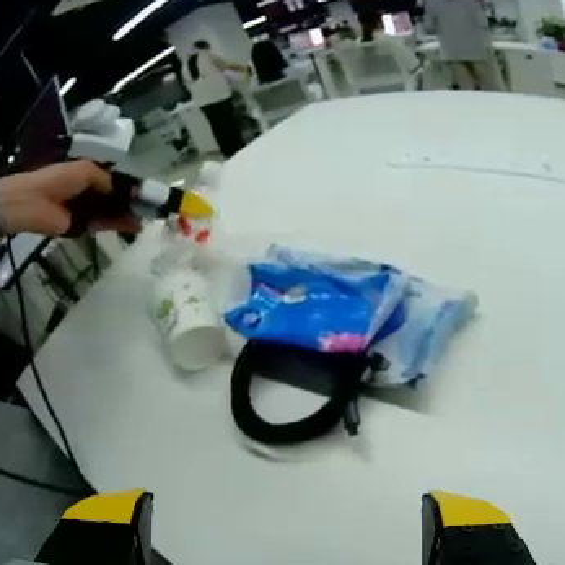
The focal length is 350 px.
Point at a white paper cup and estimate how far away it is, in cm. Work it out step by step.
Location: (184, 313)
Endpoints: (160, 329), (214, 310)
Size in pixels = √((214 - 160)² + (329 - 310)²) = 57 px
Real size ≈ 5.4 cm
Distance from the camera = focal length × real size / size in pixels = 350 × 5.4 / 57 = 33.2 cm
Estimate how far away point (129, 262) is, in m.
0.590
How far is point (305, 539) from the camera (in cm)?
19.6
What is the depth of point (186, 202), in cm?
36.0
